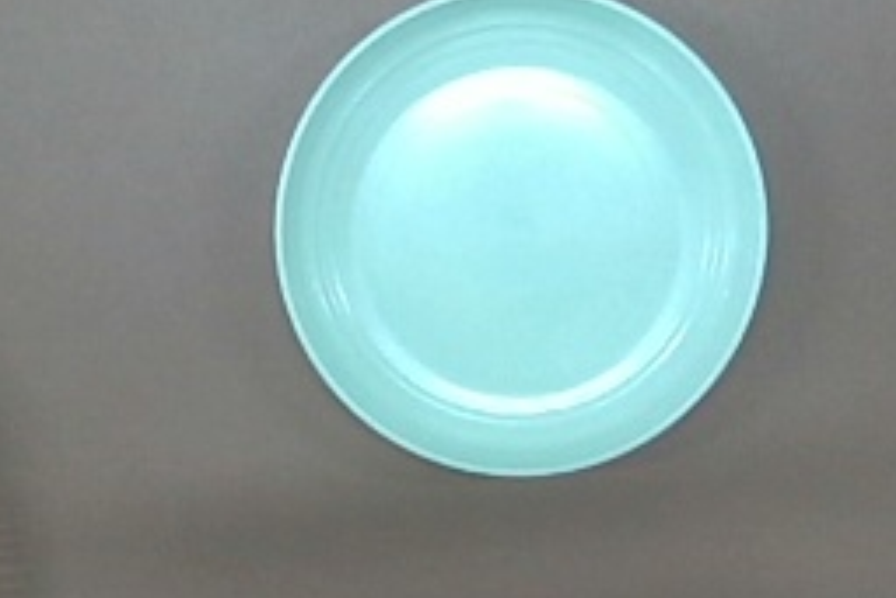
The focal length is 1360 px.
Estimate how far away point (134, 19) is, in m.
0.563
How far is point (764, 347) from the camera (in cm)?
57.0
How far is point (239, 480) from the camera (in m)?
0.586
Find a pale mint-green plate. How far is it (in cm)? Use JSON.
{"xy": [519, 211], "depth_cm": 56.2}
